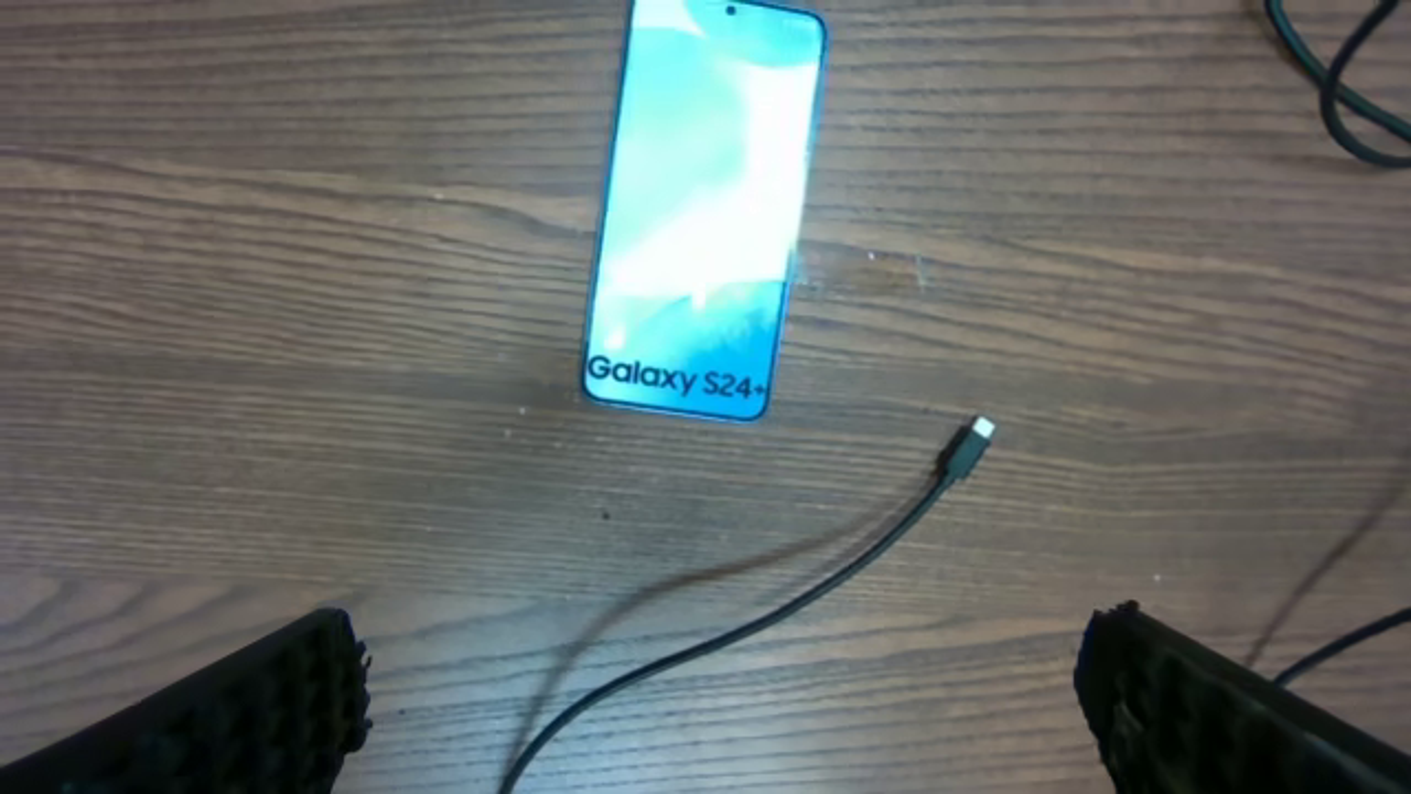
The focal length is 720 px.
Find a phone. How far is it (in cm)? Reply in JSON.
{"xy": [706, 210], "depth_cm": 27.4}
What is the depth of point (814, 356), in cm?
29.3
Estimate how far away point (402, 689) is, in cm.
29.7
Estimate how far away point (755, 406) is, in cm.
28.5
